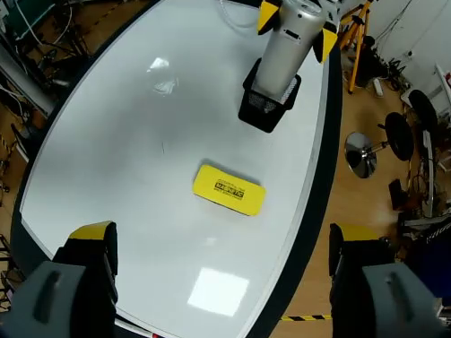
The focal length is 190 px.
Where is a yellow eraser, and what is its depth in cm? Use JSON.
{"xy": [221, 188], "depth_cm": 28.1}
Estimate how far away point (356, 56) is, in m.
1.193
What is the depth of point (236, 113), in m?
0.357
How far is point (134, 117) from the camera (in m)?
0.342
